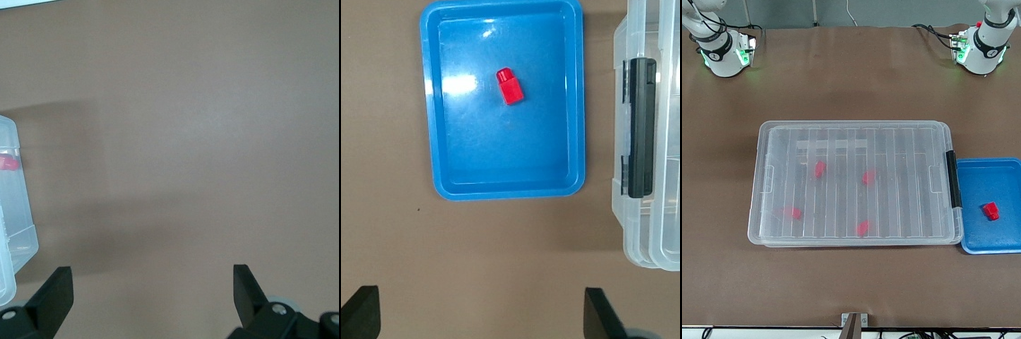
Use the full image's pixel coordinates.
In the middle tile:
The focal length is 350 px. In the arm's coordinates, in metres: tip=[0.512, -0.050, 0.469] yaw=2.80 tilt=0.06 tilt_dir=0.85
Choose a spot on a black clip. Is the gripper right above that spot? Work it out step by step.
Black clip: pixel (641, 129)
Spot straight below the gripper: (504, 172)
Error right in the image ≈ 0.181 m
Error up in the image ≈ 0.077 m
Image right, in the arm's axes = (cos(yaw), sin(yaw)) = (cos(2.80), sin(2.80)) = (-0.942, 0.335)
Image up, in the arm's axes = (-sin(yaw), cos(yaw)) = (-0.335, -0.942)
Move = error right × image right + error up × image up = 0.181 × (-0.942, 0.335) + 0.077 × (-0.335, -0.942) = (-0.196, -0.012) m
Goal = tip + move = (0.512, -0.050) + (-0.196, -0.012) = (0.316, -0.062) m
Length of the move = √((-0.196)² + (-0.012)²) = 0.196 m
Lined up (within 0.02 m)? 0.196 ≥ 0.02, so no
